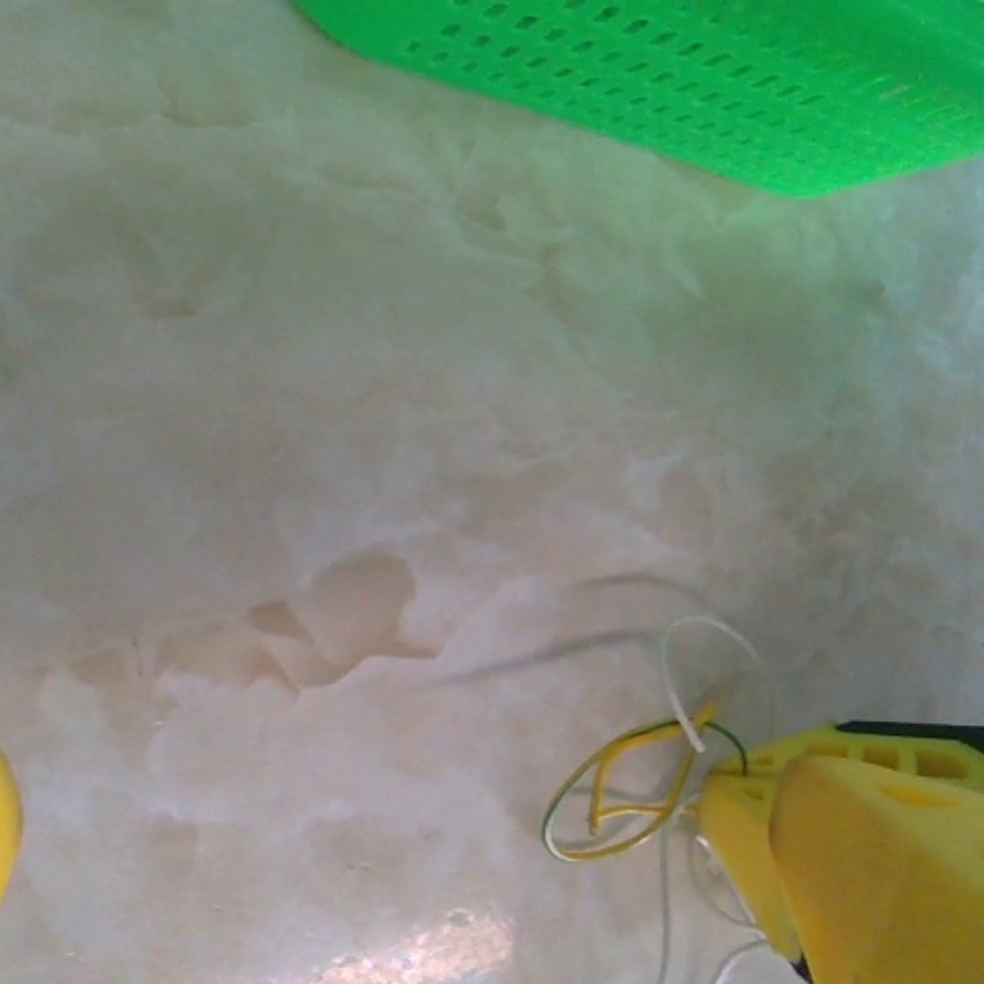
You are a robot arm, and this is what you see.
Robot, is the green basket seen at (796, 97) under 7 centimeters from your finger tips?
no
